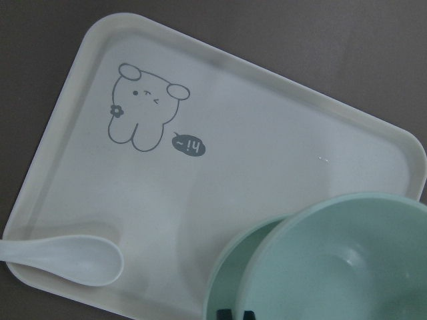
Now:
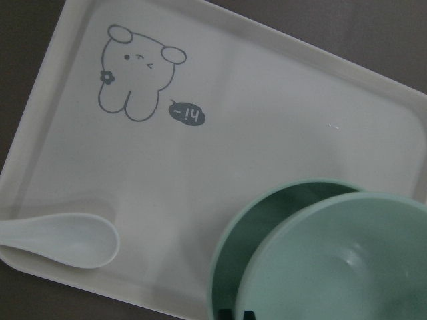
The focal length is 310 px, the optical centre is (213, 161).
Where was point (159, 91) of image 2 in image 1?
[163, 124]
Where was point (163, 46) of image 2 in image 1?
[169, 83]
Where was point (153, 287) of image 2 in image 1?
[152, 303]
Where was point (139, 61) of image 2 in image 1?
[146, 97]
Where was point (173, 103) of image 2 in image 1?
[176, 135]
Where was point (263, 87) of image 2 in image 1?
[259, 121]
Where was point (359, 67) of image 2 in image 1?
[348, 105]
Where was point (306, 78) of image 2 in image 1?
[299, 114]
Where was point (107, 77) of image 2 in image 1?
[116, 110]
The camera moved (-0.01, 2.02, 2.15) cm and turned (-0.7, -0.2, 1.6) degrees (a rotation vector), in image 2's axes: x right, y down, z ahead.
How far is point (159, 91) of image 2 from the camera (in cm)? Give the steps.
Same point in image 1: (163, 124)
Lens distortion: small
With the camera's turn undone = (163, 124) rotated by (0.7, 0.2, -1.6) degrees = (163, 122)
Parallax in y = 122 − 91 = 31 px
Pixels from centre = 122 − 161 = -39 px
Depth = (focal length × move down − pixels from centre × move ahead) ÷ parallax = (310 × 2.02 − (-39) × 2.15) ÷ 31 = (626.2 − (-83.85)) ÷ 31 = 710.05 ÷ 31 = 22.9 cm
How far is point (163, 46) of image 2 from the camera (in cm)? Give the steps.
Same point in image 1: (169, 83)
Lens distortion: small
With the camera's turn undone = (169, 83) rotated by (0.7, 0.2, -1.6) degrees = (168, 80)
Parallax in y = 80 − 46 = 34 px
Pixels from centre = 80 − 161 = -81 px
Depth = (focal length × move down − pixels from centre × move ahead) ÷ parallax = (310 × 2.02 − (-81) × 2.15) ÷ 34 = (626.2 − (-174.15)) ÷ 34 = 800.35 ÷ 34 = 23.5 cm
